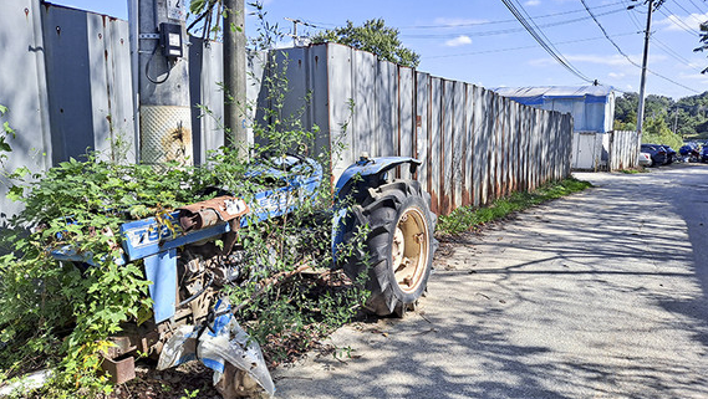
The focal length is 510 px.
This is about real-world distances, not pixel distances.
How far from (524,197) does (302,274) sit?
9.95 metres

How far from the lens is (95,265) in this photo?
258 cm

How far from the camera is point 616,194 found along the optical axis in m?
15.0

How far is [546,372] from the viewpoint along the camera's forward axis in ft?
11.5

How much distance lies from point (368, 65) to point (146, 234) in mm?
4360

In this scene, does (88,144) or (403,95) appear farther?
(403,95)

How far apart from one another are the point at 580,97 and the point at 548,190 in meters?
20.5

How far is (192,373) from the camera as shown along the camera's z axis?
3249mm

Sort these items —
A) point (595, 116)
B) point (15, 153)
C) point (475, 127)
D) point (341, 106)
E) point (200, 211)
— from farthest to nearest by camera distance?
point (595, 116) > point (475, 127) > point (341, 106) > point (15, 153) > point (200, 211)

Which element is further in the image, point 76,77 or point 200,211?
point 76,77

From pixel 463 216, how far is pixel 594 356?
5.47m

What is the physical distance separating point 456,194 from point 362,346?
597 cm

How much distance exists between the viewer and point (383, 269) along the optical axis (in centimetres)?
401

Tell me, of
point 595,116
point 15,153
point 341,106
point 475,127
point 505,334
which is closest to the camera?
point 15,153

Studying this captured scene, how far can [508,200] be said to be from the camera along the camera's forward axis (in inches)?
476

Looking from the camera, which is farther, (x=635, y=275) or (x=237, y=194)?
(x=635, y=275)

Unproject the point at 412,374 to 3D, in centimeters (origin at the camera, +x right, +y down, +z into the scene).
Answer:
(40, 119, 345)

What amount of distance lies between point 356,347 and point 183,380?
1.29m

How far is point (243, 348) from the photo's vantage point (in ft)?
9.70

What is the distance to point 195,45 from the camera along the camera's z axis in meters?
4.89

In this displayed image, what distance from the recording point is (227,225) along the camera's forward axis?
3188 mm

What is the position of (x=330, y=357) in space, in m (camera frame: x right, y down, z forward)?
(-0.17, 1.15, 3.68)

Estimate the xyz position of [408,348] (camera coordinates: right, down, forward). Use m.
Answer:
(0.42, 1.14, 3.86)
